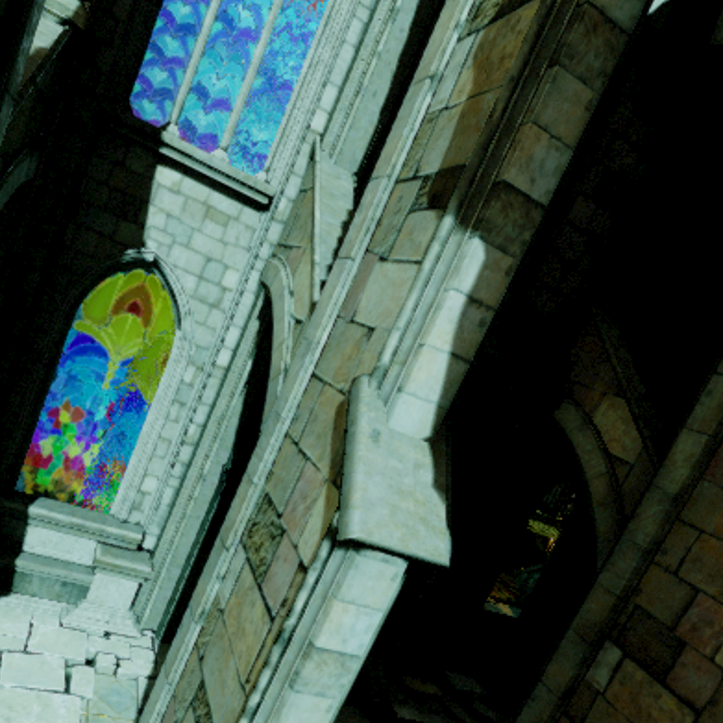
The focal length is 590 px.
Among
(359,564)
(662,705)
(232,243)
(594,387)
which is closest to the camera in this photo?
(359,564)

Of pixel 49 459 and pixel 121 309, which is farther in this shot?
pixel 121 309

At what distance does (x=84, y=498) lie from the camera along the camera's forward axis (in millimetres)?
14691

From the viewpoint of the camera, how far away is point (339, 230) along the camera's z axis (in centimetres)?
822

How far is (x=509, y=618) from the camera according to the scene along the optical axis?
45.1ft

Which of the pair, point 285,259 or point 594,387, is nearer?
point 285,259

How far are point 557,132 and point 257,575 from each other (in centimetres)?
448

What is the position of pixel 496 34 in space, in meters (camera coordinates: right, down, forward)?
(1.05, -2.64, 5.38)

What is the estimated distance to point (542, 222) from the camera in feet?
16.6

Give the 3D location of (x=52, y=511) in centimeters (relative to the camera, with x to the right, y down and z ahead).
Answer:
(-506, 244, 893)

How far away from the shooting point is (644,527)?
29.0ft

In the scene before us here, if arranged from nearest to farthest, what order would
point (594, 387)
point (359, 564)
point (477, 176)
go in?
point (359, 564), point (477, 176), point (594, 387)

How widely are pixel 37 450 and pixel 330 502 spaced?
13633 mm

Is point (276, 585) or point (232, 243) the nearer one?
point (276, 585)

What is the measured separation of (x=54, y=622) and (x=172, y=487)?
2.88m

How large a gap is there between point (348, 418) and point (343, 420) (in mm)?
391

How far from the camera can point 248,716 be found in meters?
4.47

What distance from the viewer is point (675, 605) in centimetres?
808

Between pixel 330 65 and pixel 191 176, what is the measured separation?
2.67 meters

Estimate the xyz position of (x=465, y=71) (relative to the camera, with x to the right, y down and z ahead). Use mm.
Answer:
(850, -2491, 5657)

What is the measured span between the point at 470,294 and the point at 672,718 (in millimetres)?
6502

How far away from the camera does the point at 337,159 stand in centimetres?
936

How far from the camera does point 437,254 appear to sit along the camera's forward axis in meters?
4.77
